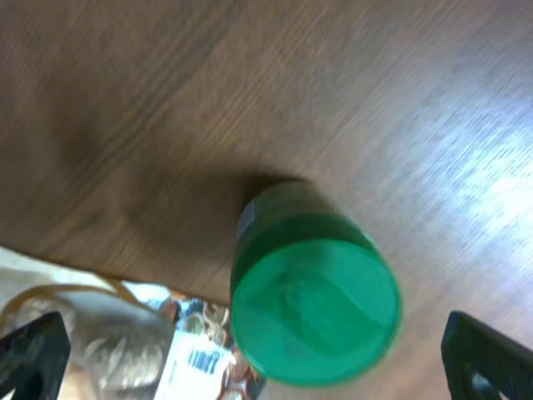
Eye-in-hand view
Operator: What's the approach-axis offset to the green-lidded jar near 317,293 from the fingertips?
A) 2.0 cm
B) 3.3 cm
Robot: B
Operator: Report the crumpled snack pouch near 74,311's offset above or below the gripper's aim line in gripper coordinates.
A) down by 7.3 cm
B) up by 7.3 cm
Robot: A
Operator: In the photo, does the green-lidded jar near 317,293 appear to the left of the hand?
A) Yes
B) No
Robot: B
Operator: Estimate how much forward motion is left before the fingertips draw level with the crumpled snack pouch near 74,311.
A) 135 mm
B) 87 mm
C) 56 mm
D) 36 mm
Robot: B
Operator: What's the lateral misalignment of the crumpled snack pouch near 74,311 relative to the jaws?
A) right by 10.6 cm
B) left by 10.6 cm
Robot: B
